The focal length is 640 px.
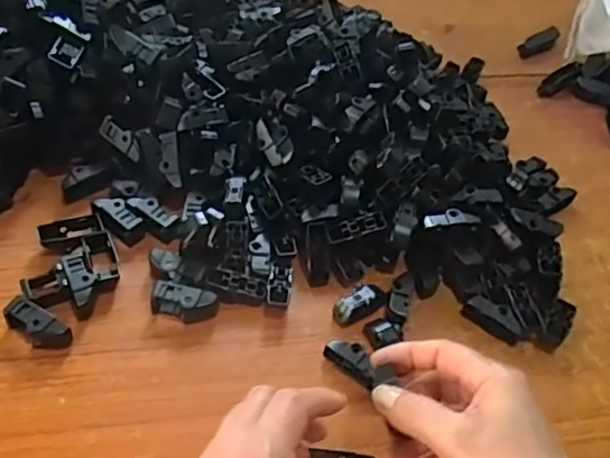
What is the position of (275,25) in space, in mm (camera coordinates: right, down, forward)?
(-31, -211, 666)

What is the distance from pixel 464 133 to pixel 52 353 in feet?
1.256

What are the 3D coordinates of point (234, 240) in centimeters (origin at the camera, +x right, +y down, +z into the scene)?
(-5.7, 1.0, 52.0)

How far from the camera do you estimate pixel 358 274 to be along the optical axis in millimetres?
520

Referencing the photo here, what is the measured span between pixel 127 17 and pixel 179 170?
20.8 cm

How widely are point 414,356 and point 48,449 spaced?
24.3 centimetres

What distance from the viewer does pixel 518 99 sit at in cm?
72.8

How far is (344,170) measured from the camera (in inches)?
21.24

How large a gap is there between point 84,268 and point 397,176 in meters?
0.259

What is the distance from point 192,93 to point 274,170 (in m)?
0.103

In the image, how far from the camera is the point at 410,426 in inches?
14.03

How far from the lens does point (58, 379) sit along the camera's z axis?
17.31 inches

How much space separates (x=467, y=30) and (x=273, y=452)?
638 mm

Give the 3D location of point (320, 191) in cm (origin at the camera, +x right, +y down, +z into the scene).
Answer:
(1.3, -3.2, 54.7)

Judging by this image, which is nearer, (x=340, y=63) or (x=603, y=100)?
(x=340, y=63)

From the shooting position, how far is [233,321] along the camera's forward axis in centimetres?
49.4

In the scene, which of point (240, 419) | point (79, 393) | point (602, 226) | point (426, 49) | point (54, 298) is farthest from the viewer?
point (426, 49)

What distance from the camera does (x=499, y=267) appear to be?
535mm

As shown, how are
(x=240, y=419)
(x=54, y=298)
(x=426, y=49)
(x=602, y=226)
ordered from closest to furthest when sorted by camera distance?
(x=240, y=419) → (x=54, y=298) → (x=602, y=226) → (x=426, y=49)

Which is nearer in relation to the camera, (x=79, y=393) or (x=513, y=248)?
(x=79, y=393)

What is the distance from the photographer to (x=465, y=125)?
0.583 metres

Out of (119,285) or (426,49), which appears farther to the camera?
(426,49)

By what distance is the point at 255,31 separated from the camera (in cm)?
66.1
